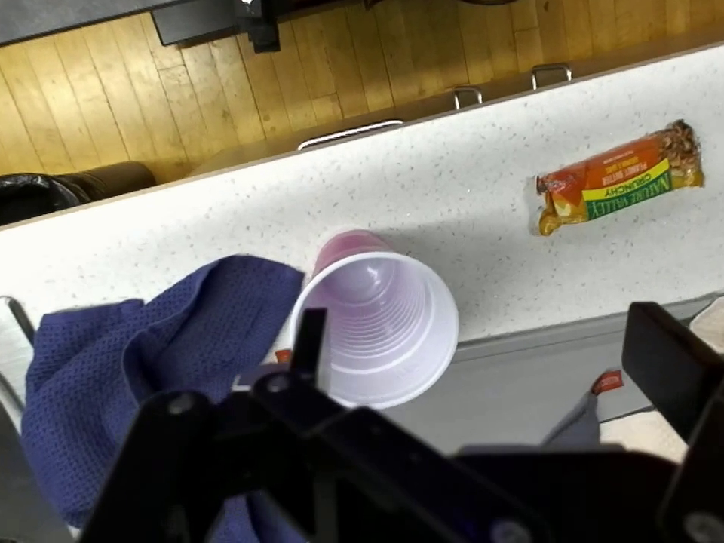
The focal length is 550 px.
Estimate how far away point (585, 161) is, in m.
0.40
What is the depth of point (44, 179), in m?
0.70
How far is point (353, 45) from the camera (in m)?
1.18
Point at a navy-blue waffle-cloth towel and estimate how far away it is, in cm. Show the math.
Position in the image: (129, 349)
Opposite edges: (26, 455), (244, 256)
Size in pixels = √((244 - 26)² + (455 - 256)²) = 295 px
Physical size ≈ 20.0 cm
Distance = focal length × physical size / size in pixels = 550 × 20.0 / 295 = 37.3 cm
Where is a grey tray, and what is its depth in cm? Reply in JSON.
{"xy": [517, 378], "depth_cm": 45.1}
